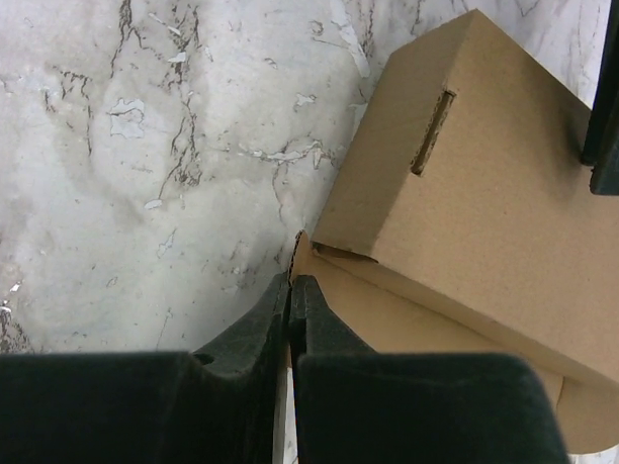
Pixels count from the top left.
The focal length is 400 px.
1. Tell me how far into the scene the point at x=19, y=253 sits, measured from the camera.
About 13.4cm
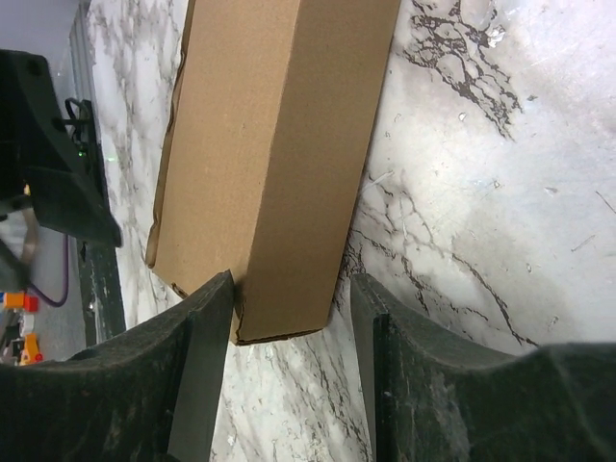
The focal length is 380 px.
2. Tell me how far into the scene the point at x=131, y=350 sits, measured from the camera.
About 7.4cm
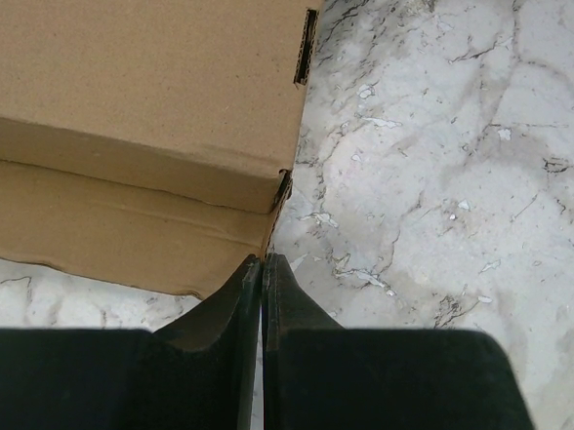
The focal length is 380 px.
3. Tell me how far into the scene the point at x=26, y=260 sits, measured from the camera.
About 16.0cm
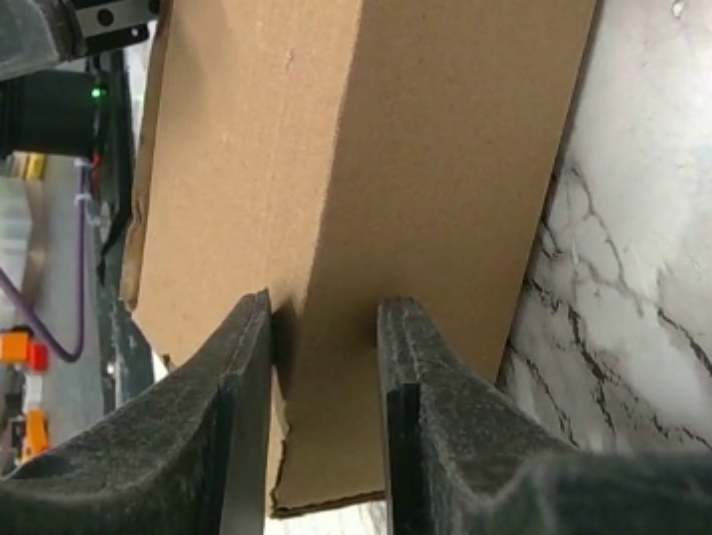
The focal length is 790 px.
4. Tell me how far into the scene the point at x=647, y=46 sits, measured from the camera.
About 13.8cm
